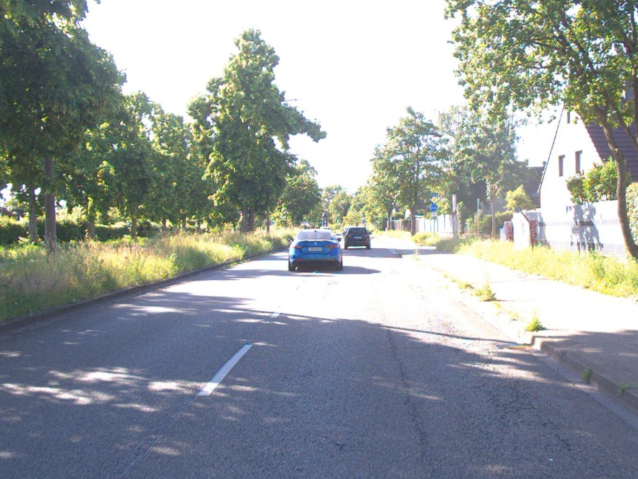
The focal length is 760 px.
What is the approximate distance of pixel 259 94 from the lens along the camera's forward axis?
47.7 meters

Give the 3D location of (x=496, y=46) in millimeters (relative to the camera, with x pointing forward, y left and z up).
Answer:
(14954, -3563, 3694)

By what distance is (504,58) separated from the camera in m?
15.2

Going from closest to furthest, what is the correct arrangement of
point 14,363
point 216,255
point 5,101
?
1. point 14,363
2. point 5,101
3. point 216,255

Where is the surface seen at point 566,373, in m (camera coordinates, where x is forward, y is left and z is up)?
(7.90, -2.63, -1.36)

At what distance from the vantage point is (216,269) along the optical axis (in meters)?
28.3

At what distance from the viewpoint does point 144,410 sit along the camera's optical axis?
21.6 feet

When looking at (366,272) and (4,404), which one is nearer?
(4,404)

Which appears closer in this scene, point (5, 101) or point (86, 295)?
point (5, 101)

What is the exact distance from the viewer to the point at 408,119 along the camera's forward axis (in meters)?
69.9

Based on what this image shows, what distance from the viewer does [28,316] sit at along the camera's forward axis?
1247cm

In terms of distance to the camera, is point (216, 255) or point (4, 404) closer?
point (4, 404)

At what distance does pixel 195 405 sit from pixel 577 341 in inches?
195

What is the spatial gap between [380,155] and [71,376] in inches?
2475

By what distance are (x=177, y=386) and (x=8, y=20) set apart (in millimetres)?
4994

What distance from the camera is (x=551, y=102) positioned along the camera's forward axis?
61.7 feet

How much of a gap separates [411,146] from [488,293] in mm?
56097

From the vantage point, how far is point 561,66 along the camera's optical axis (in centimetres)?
1582

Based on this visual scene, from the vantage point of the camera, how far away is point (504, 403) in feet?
21.8

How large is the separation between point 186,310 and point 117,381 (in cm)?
643

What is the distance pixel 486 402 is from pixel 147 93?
242 ft

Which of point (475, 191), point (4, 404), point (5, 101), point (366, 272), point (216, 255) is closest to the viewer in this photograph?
point (4, 404)

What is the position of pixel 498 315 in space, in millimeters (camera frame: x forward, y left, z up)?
(12737, -3047, -1229)
